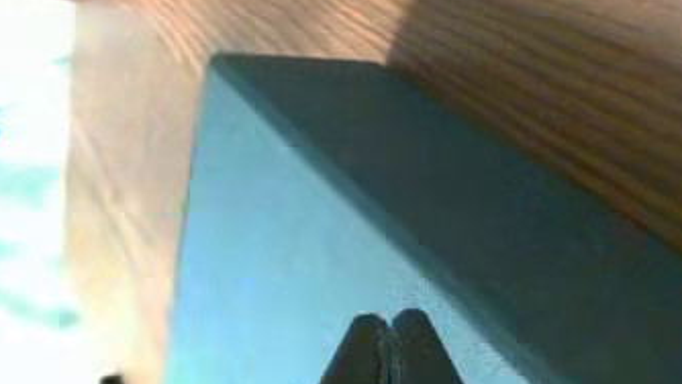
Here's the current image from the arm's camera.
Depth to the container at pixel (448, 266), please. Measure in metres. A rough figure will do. 0.15
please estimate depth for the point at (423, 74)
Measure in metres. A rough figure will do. 0.27
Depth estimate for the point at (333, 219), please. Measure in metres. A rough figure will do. 0.18
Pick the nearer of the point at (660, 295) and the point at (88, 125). point at (660, 295)
